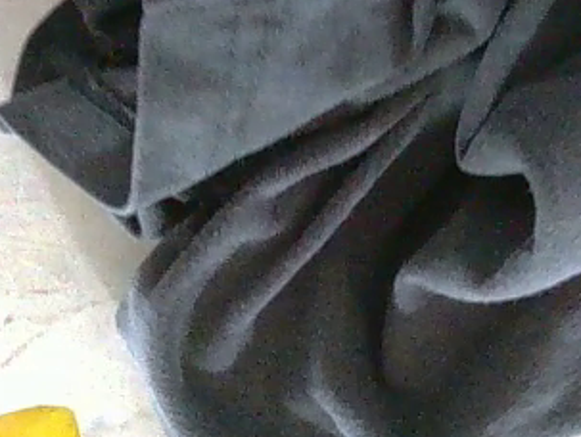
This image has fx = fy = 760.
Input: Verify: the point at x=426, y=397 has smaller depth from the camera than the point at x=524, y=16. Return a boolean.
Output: False
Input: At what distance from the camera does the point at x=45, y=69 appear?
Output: From where the picture was taken, the point at x=45, y=69 is about 19.2 cm away.
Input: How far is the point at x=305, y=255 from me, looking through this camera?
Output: The depth of the point at x=305, y=255 is 18.8 cm.
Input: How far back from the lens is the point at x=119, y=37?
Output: The distance from the camera to the point at x=119, y=37 is 18.5 cm.
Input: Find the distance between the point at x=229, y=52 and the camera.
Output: In this image, the depth of the point at x=229, y=52 is roughly 15.3 cm.
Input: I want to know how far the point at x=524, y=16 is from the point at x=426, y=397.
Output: Between the point at x=524, y=16 and the point at x=426, y=397, the distance is 10.0 cm.
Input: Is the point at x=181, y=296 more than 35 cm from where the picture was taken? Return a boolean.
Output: False
